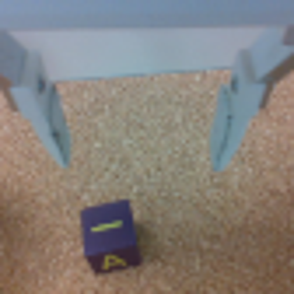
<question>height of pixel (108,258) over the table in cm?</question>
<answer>2.2 cm</answer>
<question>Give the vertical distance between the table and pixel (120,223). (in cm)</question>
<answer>3.5 cm</answer>
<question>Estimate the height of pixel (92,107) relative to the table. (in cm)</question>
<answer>0.0 cm</answer>
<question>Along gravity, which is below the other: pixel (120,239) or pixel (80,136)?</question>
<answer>pixel (80,136)</answer>
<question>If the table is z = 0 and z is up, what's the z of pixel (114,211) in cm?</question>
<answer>3.5 cm</answer>
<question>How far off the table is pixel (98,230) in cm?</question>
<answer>3.4 cm</answer>
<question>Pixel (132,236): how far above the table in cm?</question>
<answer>3.5 cm</answer>
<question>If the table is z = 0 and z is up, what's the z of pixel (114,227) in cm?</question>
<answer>3.4 cm</answer>
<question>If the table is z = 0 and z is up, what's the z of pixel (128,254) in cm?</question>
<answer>2.2 cm</answer>
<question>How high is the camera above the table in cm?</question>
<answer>25.6 cm</answer>
